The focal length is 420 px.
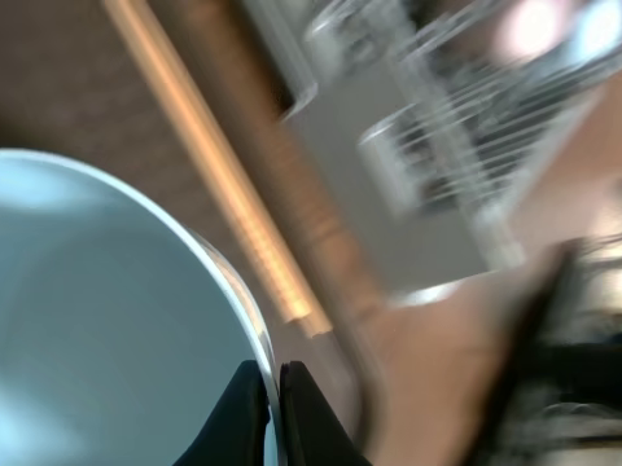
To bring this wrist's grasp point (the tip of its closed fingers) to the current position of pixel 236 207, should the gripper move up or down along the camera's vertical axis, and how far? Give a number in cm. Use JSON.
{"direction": "up", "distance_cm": 4.9}

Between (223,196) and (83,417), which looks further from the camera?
(223,196)

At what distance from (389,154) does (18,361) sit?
0.711ft

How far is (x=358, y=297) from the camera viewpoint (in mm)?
309

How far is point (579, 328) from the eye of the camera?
460 mm

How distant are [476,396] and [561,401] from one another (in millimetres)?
80

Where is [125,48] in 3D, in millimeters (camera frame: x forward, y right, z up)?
(231, -106, 106)

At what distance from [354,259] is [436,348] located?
0.11m

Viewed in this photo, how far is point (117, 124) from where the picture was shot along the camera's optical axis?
220 millimetres

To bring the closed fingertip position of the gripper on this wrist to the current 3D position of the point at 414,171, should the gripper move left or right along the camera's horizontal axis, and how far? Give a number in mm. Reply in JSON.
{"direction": "right", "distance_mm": 72}

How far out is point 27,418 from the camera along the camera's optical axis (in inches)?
4.64

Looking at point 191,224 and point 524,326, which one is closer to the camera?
point 191,224

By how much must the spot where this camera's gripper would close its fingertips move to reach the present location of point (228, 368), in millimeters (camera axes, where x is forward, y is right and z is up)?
(22, -14, -4)

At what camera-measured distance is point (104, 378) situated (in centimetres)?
12.1

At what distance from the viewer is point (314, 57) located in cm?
25.4

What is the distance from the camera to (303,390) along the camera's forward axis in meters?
0.08

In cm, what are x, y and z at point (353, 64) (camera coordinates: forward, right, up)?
(24.7, 2.4, 9.8)

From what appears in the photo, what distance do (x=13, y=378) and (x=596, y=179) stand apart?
0.76 m

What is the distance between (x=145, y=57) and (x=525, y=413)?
16.49 inches

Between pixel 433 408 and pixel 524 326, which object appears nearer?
pixel 433 408

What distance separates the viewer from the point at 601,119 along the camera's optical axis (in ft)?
2.42

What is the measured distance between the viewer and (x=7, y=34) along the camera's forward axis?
19.3 cm

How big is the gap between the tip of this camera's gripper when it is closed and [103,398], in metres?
0.06

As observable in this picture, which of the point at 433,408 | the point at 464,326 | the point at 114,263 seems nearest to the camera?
the point at 114,263

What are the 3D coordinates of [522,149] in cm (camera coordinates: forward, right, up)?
(44.4, 21.3, 8.5)

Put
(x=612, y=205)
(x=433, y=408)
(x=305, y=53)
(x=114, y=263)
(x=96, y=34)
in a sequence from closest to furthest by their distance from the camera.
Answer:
(x=114, y=263) → (x=96, y=34) → (x=305, y=53) → (x=433, y=408) → (x=612, y=205)

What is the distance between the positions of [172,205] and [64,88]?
0.08 m
